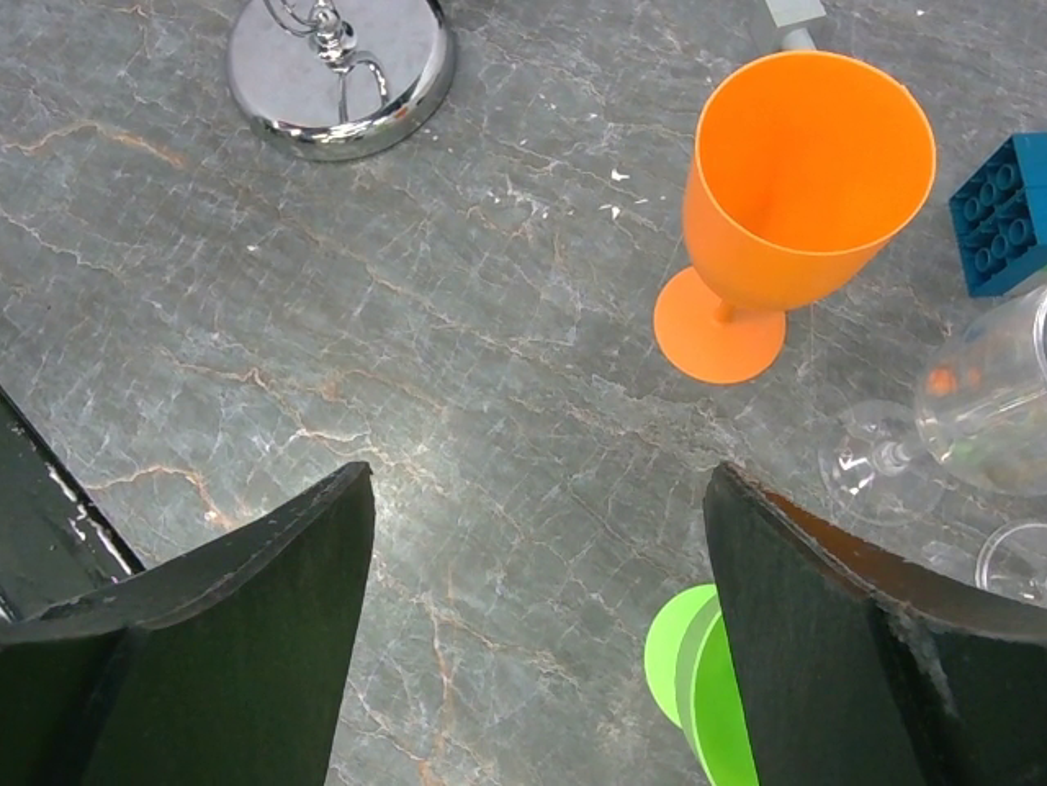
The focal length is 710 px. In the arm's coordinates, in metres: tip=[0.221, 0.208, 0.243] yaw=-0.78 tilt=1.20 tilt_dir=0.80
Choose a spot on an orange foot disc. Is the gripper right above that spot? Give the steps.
Orange foot disc: pixel (715, 351)
Where the gripper would land: (558, 561)
Gap right in the picture ≈ 0.090 m
Gap up in the picture ≈ 0.114 m
Picture right, in the arm's axes = (cos(yaw), sin(yaw)) = (cos(-0.78), sin(-0.78)) = (0.711, -0.703)
Picture up, in the arm's axes = (-sin(yaw), cos(yaw)) = (0.703, 0.711)
Move = gap right × picture right + gap up × picture up = 0.090 × (0.711, -0.703) + 0.114 × (0.703, 0.711) = (0.144, 0.018) m
Target = tip + move = (0.221, 0.208) + (0.144, 0.018) = (0.365, 0.226) m
Length of the move = √(0.144² + 0.018²) = 0.145 m
Lined up (within 0.02 m)? 0.145 ≥ 0.02, so no
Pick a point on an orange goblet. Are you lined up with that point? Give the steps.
Orange goblet: pixel (812, 171)
Where the gripper would land: (558, 561)
Gap right in the picture ≈ 0.112 m
Gap up in the picture ≈ 0.153 m
Picture right, in the arm's axes = (cos(yaw), sin(yaw)) = (cos(-0.78), sin(-0.78)) = (0.711, -0.703)
Picture up, in the arm's axes = (-sin(yaw), cos(yaw)) = (0.703, 0.711)
Move = gap right × picture right + gap up × picture up = 0.112 × (0.711, -0.703) + 0.153 × (0.703, 0.711) = (0.187, 0.030) m
Target = tip + move = (0.221, 0.208) + (0.187, 0.030) = (0.408, 0.238) m
Length of the move = √(0.187² + 0.030²) = 0.189 m
Lined up (within 0.02 m)? 0.189 ≥ 0.02, so no
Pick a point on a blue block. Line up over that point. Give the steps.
Blue block: pixel (1010, 208)
Where the gripper would land: (558, 561)
Gap right in the picture ≈ 0.238 m
Gap up in the picture ≈ 0.173 m
Picture right, in the arm's axes = (cos(yaw), sin(yaw)) = (cos(-0.78), sin(-0.78)) = (0.711, -0.703)
Picture up, in the arm's axes = (-sin(yaw), cos(yaw)) = (0.703, 0.711)
Move = gap right × picture right + gap up × picture up = 0.238 × (0.711, -0.703) + 0.173 × (0.703, 0.711) = (0.291, -0.044) m
Target = tip + move = (0.221, 0.208) + (0.291, -0.044) = (0.512, 0.164) m
Length of the move = √(0.291² + (-0.044)²) = 0.294 m
Lined up to begin with (within 0.02 m)? 0.294 ≥ 0.02, so no
